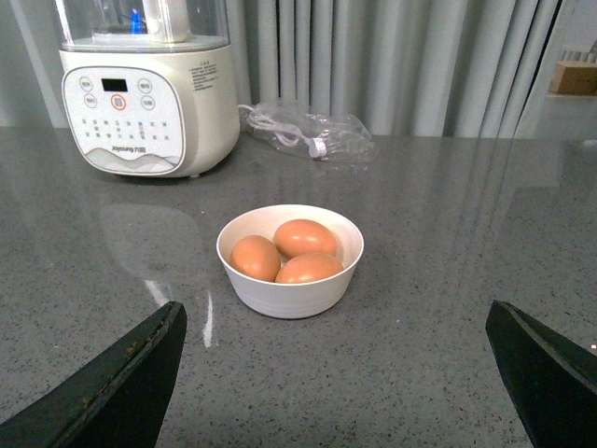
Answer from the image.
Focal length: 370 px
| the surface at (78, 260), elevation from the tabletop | 0 mm |
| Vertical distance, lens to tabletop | 207 mm |
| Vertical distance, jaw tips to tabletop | 137 mm |
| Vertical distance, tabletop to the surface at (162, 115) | 100 mm |
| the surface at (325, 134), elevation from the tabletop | 37 mm |
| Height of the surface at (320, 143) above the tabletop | 27 mm |
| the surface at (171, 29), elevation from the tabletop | 190 mm |
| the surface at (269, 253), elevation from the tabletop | 39 mm |
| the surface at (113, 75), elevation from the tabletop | 144 mm |
